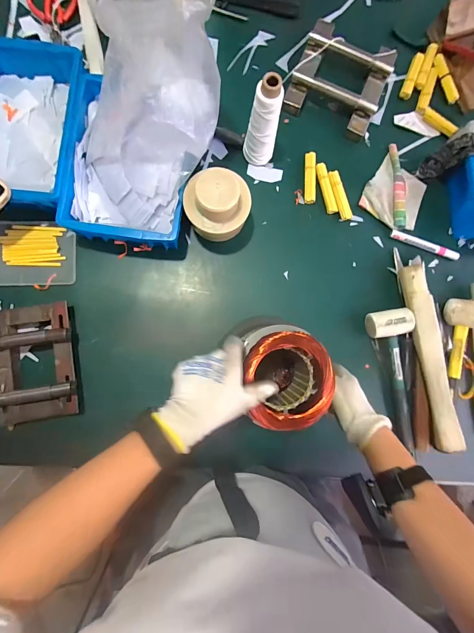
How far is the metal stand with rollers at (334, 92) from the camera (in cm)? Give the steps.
Opposite edges: (333, 24), (294, 115)
Actual size across the line of sight ≈ 19.8 cm
Apparent size = √((333 - 294)² + (115 - 24)²) = 99 px
Focal length ≈ 310 px
Distance from the camera = focal length · actual size / apparent size = 310 · 19.8 / 99 = 62.0 cm
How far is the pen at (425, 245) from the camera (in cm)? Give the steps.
Opposite edges: (390, 233), (459, 258)
Actual size across the line of sight ≈ 14.4 cm
Apparent size = √((459 - 390)² + (258 - 233)²) = 73 px
Distance from the camera = focal length · actual size / apparent size = 310 · 14.4 / 73 = 61.2 cm
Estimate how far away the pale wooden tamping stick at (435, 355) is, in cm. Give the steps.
Opposite edges: (409, 263), (452, 453)
Actual size across the line of sight ≈ 35.6 cm
Apparent size = √((452 - 409)² + (453 - 263)²) = 195 px
Distance from the camera = focal length · actual size / apparent size = 310 · 35.6 / 195 = 56.6 cm
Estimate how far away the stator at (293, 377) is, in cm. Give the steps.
Opposite edges: (289, 325), (289, 431)
Actual size across the line of sight ≈ 16.4 cm
Apparent size = 431 - 325 = 106 px
Distance from the camera = focal length · actual size / apparent size = 310 · 16.4 / 106 = 48.0 cm
